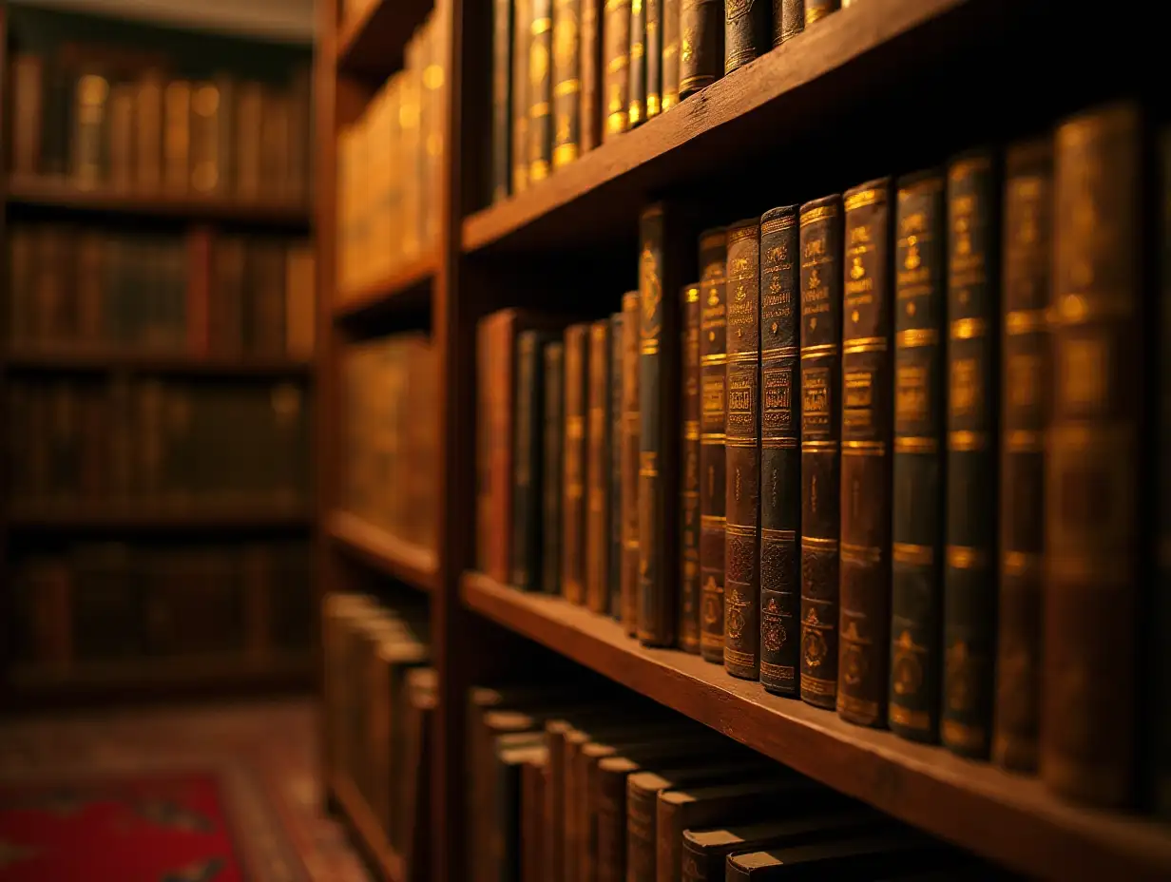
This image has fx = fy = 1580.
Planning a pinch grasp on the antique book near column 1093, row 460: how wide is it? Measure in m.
Just about 0.035 m.
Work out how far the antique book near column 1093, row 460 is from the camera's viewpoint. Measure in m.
Estimated at 0.622 m.
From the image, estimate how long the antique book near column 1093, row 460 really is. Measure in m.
Somewhere around 0.273 m.
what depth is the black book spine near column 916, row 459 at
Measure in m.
Roughly 0.701 m from the viewpoint.
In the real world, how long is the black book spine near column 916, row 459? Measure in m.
It measures roughly 0.250 m.
